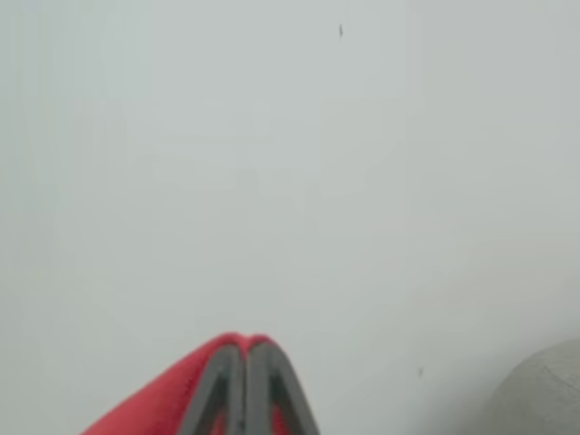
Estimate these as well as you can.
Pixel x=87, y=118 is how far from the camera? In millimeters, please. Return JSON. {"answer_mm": 448}
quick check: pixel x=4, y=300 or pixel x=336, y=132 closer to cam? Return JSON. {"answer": "pixel x=4, y=300"}
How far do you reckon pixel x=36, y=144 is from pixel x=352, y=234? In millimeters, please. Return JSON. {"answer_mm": 285}
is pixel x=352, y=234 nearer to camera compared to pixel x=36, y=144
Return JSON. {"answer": false}
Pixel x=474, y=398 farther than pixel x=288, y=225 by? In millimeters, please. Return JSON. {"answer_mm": 199}
